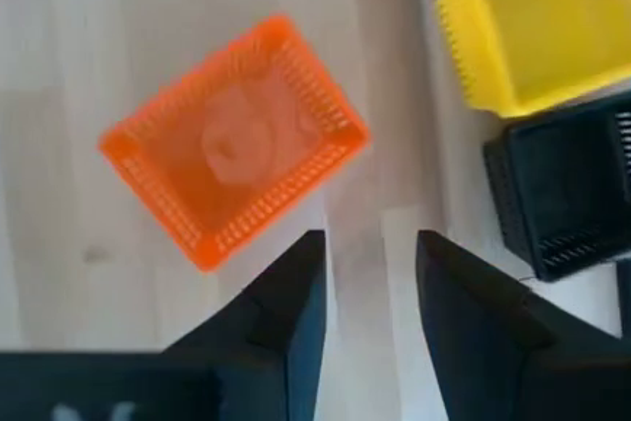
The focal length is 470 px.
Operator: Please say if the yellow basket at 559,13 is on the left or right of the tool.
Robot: The answer is right.
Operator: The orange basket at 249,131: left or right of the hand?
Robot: Left, no doubt.
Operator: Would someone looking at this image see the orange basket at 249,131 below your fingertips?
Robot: No.
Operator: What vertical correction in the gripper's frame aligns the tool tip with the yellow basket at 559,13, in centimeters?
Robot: It's 4 cm up.
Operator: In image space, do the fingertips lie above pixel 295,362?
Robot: Yes.
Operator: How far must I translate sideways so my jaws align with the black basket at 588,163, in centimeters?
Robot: That's 22 cm right.
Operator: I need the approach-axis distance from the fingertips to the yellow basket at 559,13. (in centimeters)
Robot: The yellow basket at 559,13: 31 cm.
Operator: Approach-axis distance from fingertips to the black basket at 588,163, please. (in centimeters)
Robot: The black basket at 588,163: 29 cm.
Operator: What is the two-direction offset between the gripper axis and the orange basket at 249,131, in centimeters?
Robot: The gripper should go 7 cm left and 5 cm down.
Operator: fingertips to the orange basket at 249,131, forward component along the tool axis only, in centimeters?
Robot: 27 cm in the pointing direction.
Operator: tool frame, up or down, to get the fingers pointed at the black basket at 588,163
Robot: For pointing at the black basket at 588,163, the required vertical shift in the end effector's frame is down.
